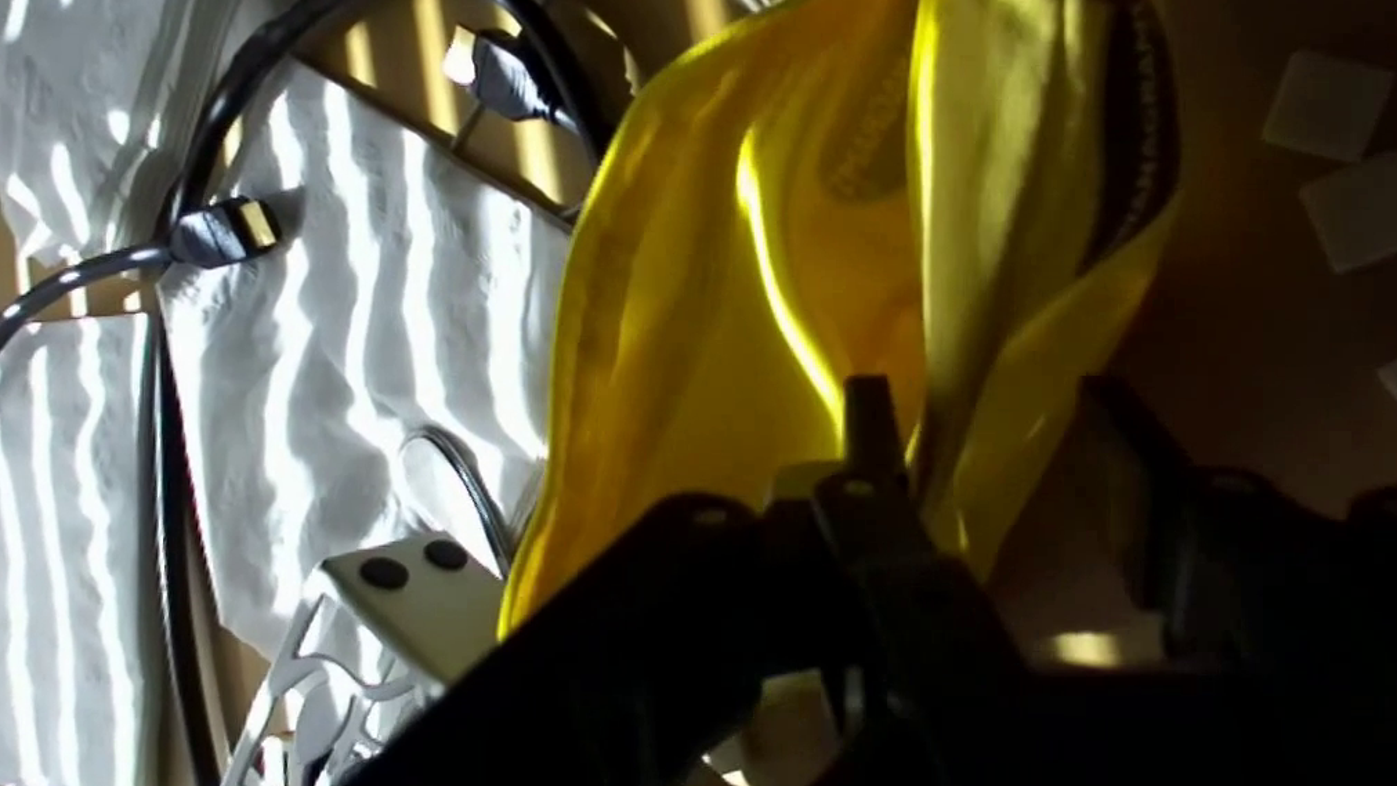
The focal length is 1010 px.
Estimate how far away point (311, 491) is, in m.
0.301
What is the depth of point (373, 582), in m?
0.226
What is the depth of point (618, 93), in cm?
27.5
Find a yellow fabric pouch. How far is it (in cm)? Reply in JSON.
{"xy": [882, 210], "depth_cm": 17.7}
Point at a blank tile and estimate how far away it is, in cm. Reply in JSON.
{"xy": [1367, 203], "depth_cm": 19.6}
